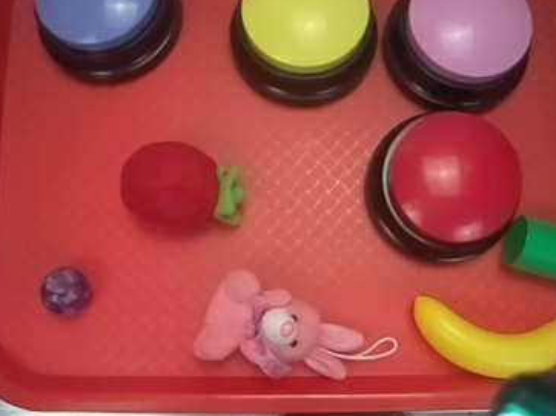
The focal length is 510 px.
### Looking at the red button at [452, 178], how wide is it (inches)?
2.8

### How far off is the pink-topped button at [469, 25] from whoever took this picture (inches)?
10.5

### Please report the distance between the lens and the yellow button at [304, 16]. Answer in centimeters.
26.6

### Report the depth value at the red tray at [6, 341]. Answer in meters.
0.277

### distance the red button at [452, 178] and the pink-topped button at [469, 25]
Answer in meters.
0.087

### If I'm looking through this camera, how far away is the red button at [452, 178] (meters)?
0.254

